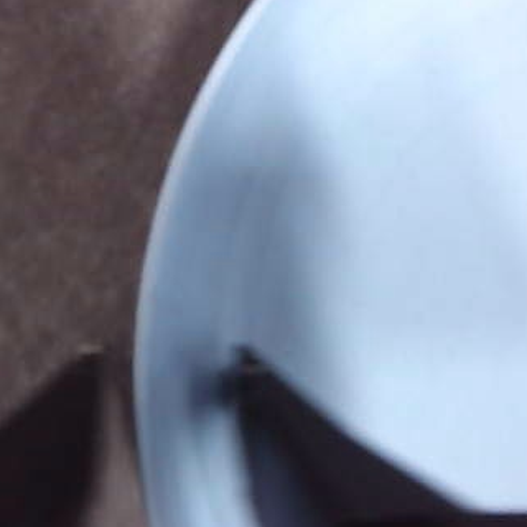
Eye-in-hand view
Prompt: Along the approach vector, what's the offset from the TCP to the plate at (420,203) in mm?
Response: Approx. 25 mm.

Prompt: up or down, end-effector frame, gripper line to the plate at (420,203), how far
I need it in mm.
Response: Up: 23 mm.

Prompt: what sideways move puts the gripper in line with the plate at (420,203) in mm?
Response: Right: 50 mm.

